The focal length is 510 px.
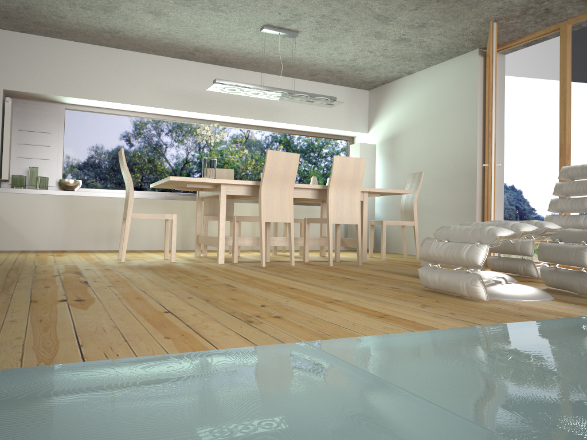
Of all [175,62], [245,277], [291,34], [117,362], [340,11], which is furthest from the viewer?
[175,62]

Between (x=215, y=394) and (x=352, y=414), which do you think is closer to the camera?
(x=352, y=414)

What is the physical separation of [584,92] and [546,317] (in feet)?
11.4

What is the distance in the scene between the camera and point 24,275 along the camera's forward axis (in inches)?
130

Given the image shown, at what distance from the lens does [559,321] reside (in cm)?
215

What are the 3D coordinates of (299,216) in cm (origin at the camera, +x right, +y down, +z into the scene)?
(9, 16, 724)

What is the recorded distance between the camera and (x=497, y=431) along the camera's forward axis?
968 mm

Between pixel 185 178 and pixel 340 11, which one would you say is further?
pixel 340 11

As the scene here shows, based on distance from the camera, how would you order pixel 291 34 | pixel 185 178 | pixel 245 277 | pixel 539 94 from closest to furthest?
pixel 245 277 < pixel 185 178 < pixel 291 34 < pixel 539 94

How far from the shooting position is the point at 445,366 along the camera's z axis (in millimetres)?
1405

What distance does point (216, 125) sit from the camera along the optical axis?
4939mm

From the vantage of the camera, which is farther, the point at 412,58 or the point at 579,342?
the point at 412,58

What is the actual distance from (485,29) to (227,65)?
10.6 feet

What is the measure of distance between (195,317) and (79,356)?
0.65 meters

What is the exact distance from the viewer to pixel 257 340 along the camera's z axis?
1670 mm

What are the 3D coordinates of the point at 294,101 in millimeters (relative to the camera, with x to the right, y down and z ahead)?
(10, -1145, 5643)

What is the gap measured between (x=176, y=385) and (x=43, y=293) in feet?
5.59

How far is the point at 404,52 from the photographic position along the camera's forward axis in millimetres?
6069

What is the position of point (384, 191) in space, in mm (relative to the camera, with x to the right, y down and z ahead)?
(921, -139, 5150)

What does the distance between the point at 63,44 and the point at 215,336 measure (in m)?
5.37

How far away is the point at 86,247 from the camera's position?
5981 millimetres

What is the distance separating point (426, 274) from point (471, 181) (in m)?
3.22

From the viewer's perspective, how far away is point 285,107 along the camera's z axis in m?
7.17
